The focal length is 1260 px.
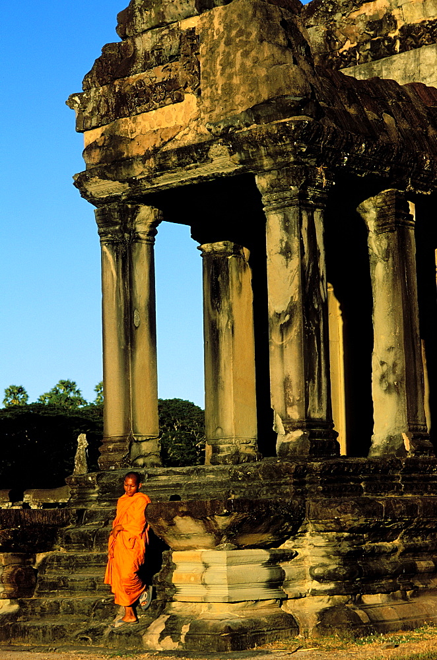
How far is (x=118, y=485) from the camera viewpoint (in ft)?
51.6

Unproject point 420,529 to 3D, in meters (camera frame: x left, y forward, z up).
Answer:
(-2.39, 14.85, -2.36)

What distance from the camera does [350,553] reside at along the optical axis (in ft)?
45.6

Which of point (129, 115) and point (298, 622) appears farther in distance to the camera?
point (129, 115)

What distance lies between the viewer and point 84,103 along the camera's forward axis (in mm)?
16953

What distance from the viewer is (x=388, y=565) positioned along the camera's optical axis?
14.2 m

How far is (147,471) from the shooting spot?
15.7 metres

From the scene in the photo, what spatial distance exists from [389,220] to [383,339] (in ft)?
5.08

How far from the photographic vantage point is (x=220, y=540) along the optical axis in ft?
43.0

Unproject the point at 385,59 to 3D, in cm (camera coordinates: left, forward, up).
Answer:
(-252, 1895, 408)

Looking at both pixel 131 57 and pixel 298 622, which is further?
pixel 131 57

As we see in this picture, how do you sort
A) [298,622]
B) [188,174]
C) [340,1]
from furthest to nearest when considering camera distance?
[340,1]
[188,174]
[298,622]

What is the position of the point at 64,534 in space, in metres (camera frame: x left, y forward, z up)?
(1.88, 15.28, -2.49)

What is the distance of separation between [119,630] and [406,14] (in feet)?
33.7

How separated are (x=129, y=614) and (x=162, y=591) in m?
0.47

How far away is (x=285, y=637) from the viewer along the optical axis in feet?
42.7

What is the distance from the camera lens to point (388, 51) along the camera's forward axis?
18.9 metres

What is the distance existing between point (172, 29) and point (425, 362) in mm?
6967

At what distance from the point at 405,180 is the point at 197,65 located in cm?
306

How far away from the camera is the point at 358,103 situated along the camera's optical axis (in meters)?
15.8

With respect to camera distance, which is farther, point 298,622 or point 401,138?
point 401,138

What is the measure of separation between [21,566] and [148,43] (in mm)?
6863

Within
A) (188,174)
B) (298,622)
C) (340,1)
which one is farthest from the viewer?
(340,1)
